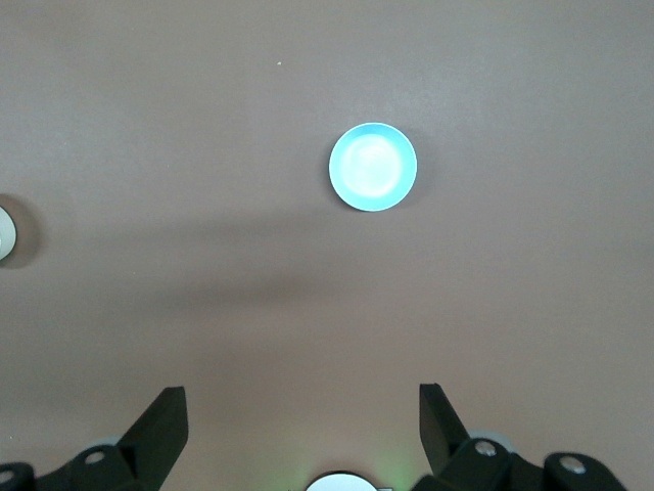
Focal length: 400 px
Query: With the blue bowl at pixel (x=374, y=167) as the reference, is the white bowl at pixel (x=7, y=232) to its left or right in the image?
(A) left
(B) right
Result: A
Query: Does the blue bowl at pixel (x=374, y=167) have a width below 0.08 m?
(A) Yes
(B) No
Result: B
